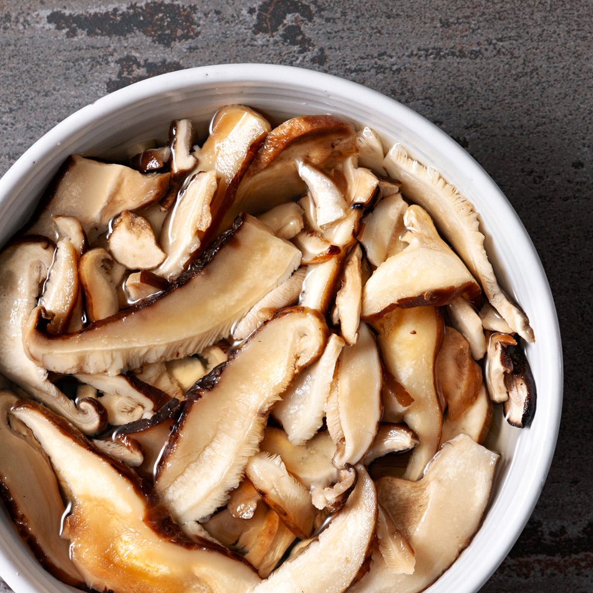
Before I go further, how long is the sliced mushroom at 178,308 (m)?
~0.072 m

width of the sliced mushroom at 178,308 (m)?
~0.018 m

